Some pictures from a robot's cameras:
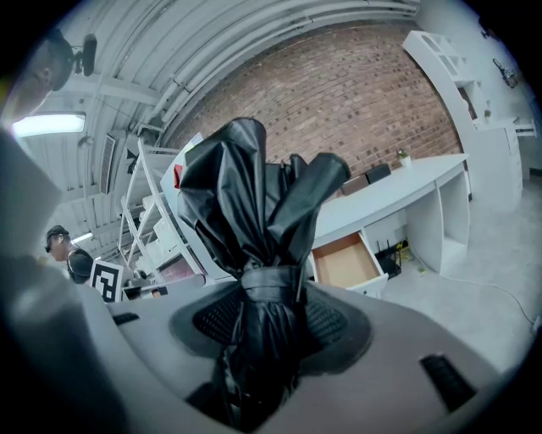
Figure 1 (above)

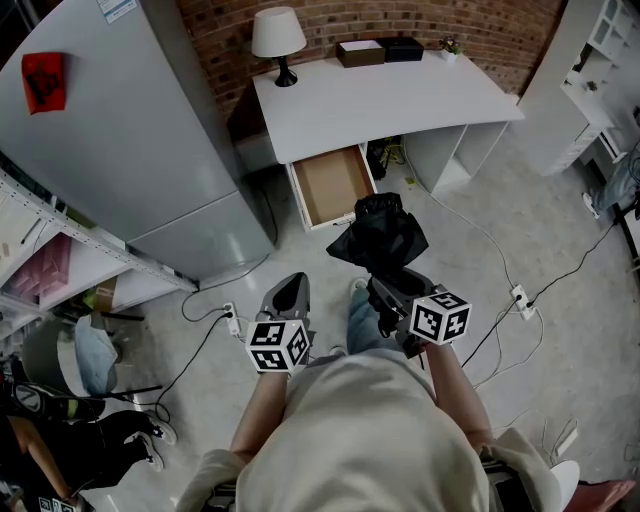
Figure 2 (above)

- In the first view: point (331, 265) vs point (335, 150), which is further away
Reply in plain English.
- point (335, 150)
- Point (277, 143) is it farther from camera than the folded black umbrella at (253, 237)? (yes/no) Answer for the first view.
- yes
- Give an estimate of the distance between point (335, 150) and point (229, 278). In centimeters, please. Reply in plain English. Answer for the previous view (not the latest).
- Just about 128.8 cm.
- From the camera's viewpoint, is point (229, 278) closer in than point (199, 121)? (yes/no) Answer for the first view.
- yes
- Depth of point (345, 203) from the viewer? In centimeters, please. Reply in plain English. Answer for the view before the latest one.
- Looks like 77.1 cm.
